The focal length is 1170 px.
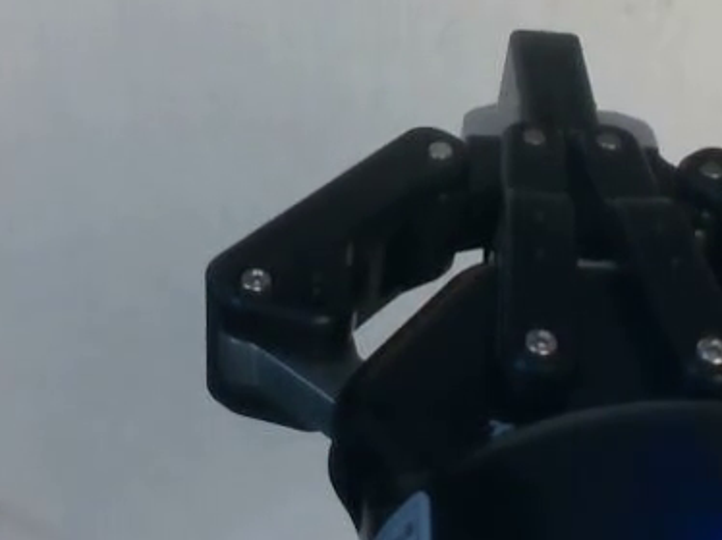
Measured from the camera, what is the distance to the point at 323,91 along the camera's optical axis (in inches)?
21.82

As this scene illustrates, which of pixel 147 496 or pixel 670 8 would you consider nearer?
pixel 670 8

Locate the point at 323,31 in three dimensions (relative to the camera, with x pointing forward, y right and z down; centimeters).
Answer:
(53.9, -1.7, -11.0)

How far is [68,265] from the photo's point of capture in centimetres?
62.2

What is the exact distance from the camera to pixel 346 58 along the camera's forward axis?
0.544 meters

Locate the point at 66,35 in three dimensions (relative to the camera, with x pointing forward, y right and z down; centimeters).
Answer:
(55.6, -13.8, -11.0)

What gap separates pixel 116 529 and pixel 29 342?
13.8 cm

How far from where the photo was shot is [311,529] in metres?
0.696

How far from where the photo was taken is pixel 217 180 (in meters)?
0.585

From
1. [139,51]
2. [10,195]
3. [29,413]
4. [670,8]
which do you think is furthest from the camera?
[29,413]

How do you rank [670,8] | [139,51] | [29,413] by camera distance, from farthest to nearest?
[29,413]
[139,51]
[670,8]

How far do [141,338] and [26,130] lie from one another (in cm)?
12.9

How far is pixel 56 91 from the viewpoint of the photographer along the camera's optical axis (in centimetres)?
57.2

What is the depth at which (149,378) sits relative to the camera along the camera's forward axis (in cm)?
65.4

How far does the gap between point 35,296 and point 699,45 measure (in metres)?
0.362

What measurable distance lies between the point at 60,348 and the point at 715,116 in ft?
1.194

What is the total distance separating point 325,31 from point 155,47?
0.267ft

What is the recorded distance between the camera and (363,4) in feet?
1.740

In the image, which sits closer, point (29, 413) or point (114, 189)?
point (114, 189)

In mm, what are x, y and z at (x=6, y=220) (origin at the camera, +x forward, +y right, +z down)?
(612, -182, -25)

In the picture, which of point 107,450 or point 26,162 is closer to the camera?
point 26,162

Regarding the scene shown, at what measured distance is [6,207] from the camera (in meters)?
0.607

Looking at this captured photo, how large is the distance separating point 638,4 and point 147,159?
0.807 feet
